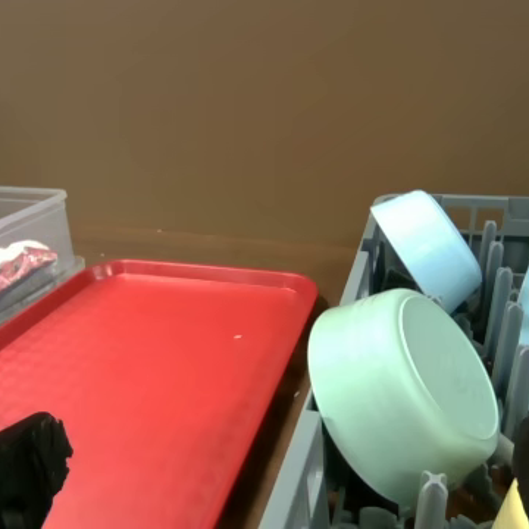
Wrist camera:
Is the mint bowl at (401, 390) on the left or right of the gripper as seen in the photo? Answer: From what I can see, right.
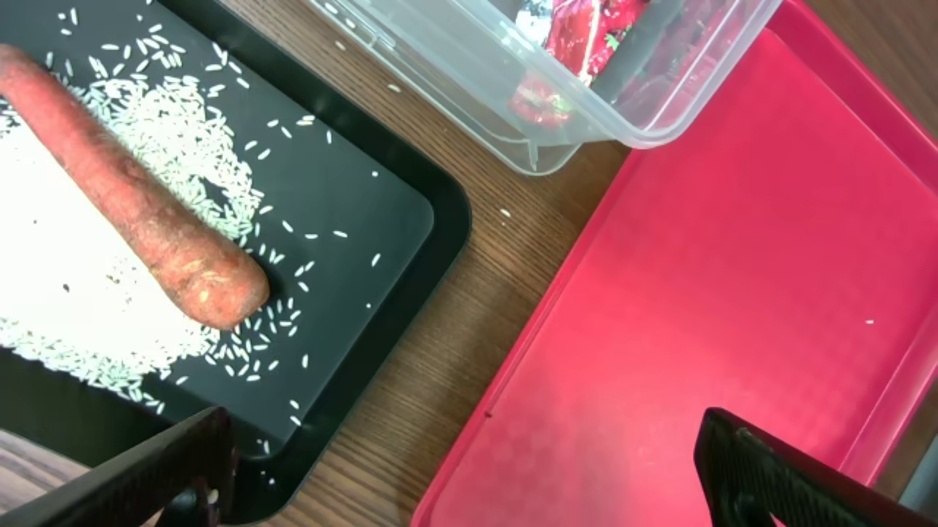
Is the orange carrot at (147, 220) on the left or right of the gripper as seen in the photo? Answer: From what I can see, left.
